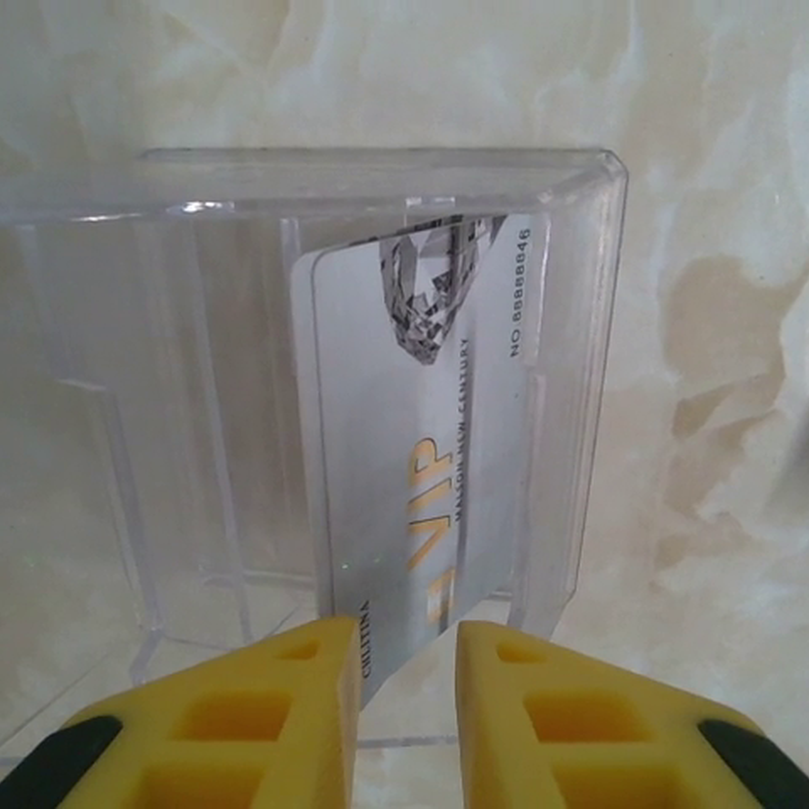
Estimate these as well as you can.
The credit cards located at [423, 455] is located 1.4 in from the end effector's fingertips.
